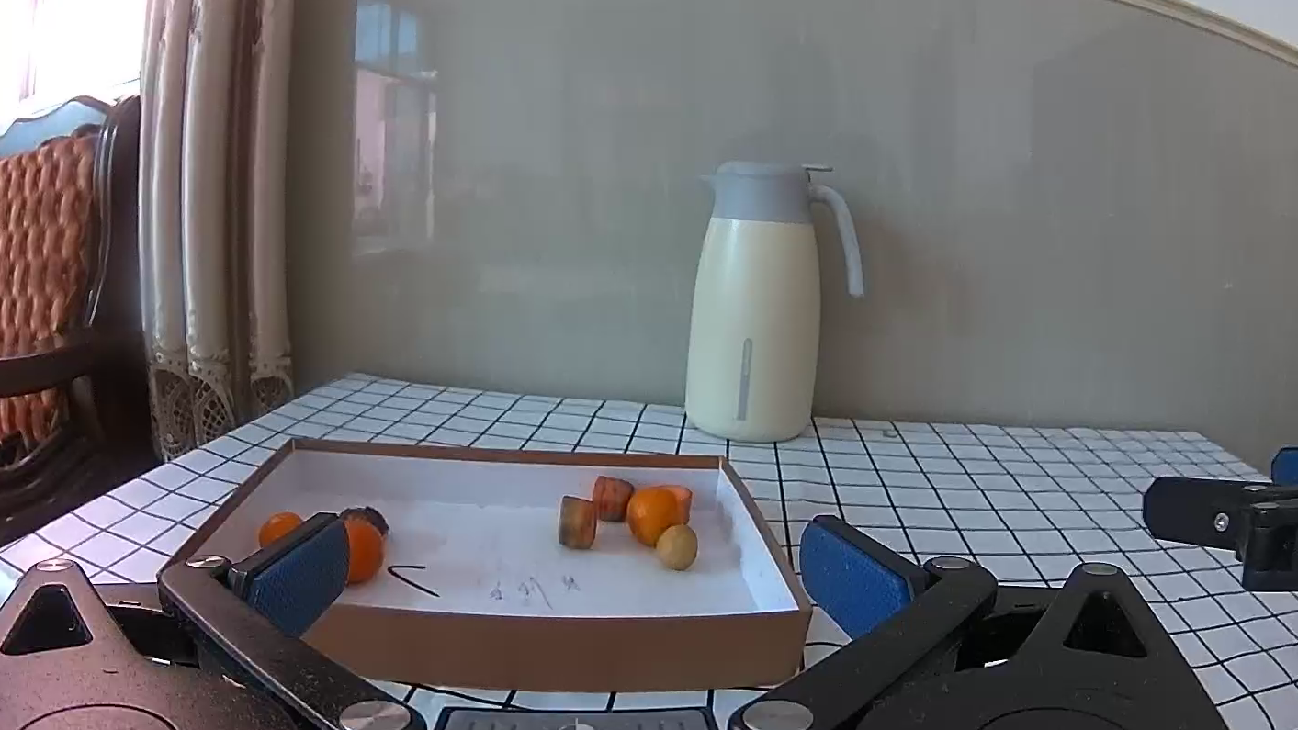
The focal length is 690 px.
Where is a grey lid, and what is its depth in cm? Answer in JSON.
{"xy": [761, 193], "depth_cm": 62.9}
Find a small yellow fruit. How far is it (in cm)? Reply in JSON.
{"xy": [677, 545], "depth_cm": 42.1}
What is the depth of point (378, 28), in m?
0.797
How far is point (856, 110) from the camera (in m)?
0.696
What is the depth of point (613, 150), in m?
0.766
